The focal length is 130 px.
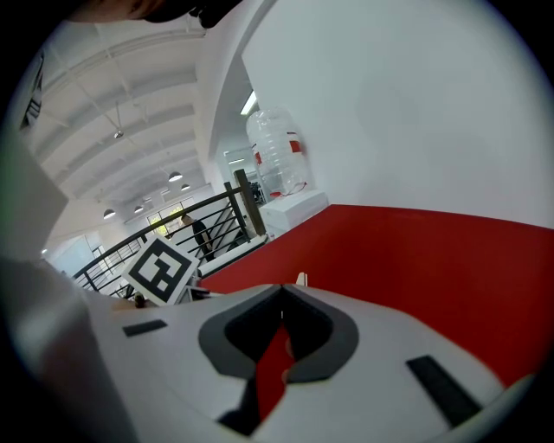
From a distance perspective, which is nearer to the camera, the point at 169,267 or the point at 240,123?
the point at 169,267

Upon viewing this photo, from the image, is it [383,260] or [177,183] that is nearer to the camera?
[383,260]

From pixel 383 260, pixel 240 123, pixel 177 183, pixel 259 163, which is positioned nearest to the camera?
pixel 383 260

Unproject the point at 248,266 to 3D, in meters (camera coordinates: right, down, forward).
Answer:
(-0.101, 0.155, 0.406)

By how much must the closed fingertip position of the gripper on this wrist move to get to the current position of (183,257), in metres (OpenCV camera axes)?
(-0.100, -0.010, 0.018)

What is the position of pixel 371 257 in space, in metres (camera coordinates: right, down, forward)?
(0.223, 0.091, 0.269)

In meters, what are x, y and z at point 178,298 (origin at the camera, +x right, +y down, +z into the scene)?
(-0.101, 0.079, 0.101)

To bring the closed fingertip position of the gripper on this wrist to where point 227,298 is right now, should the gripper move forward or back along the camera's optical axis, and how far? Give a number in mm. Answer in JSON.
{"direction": "back", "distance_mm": 37}

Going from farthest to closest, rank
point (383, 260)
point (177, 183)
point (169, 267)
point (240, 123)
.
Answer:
point (177, 183), point (240, 123), point (383, 260), point (169, 267)

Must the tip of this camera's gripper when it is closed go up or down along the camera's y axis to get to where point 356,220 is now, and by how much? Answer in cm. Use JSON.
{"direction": "up", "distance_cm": 5.1}

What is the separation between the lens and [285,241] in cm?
48.3

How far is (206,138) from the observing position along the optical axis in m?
2.530

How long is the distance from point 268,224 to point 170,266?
66.1cm

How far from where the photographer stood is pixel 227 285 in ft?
1.137

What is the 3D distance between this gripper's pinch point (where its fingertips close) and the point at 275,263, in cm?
28.5

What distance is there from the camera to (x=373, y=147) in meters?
0.390

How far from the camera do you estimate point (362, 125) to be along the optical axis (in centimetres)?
38.2

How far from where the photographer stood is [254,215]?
2.205m

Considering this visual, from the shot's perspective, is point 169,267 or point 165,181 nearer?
point 169,267

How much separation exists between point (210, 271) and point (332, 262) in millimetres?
2169

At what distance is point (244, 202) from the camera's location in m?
2.139

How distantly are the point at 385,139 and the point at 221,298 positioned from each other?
23.33 inches

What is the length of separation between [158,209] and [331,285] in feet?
23.200

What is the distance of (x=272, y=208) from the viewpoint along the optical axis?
644mm

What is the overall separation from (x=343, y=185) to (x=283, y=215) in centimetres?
32.3

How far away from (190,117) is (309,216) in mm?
4911

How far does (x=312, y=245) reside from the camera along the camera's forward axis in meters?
0.406
